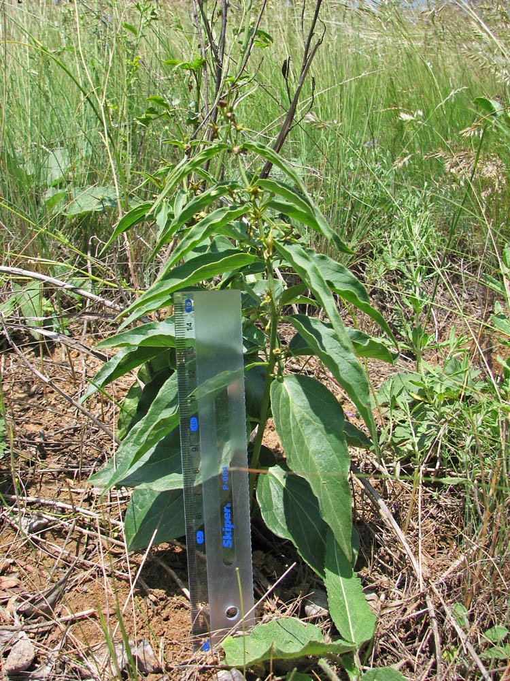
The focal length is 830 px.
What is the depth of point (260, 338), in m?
0.414
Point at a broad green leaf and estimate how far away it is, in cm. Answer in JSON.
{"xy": [315, 447], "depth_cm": 36.1}
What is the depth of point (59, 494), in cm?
46.7
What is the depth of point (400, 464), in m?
0.473
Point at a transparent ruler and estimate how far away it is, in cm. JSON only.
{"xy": [214, 462], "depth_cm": 37.4}
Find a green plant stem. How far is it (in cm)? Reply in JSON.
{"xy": [267, 383], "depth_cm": 38.7}
